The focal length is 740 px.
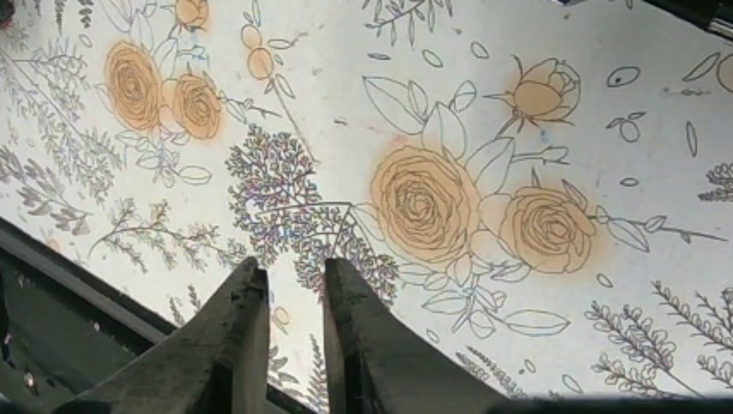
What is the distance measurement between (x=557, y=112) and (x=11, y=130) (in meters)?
0.312

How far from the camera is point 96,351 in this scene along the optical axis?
0.404 metres

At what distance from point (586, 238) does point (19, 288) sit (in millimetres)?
362

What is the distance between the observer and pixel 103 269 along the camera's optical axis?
0.377m

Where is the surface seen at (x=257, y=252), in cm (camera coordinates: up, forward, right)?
(-1.8, 29.6, -4.4)

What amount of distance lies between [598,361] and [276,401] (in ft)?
0.497

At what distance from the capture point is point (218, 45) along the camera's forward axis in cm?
27.1

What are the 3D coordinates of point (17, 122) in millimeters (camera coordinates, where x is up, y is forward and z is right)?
(46, 383, -189)

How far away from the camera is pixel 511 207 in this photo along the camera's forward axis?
0.723 feet

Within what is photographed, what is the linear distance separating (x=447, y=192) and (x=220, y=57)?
0.340ft

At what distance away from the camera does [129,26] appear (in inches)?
11.78

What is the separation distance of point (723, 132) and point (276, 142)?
14.7cm

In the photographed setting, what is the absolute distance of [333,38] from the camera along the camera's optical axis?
0.238 metres

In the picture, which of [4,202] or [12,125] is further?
[4,202]

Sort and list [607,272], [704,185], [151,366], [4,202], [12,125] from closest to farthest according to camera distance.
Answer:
[151,366] → [704,185] → [607,272] → [12,125] → [4,202]

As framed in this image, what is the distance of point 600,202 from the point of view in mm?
203

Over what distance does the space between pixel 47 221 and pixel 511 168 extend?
285 mm

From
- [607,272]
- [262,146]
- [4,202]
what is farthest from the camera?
[4,202]

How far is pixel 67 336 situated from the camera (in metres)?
0.423

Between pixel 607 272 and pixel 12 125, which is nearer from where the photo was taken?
pixel 607 272

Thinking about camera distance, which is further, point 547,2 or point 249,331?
point 547,2

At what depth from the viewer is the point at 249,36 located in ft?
0.854

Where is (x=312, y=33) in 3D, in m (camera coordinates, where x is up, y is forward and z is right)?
(0.058, 0.243, -0.018)
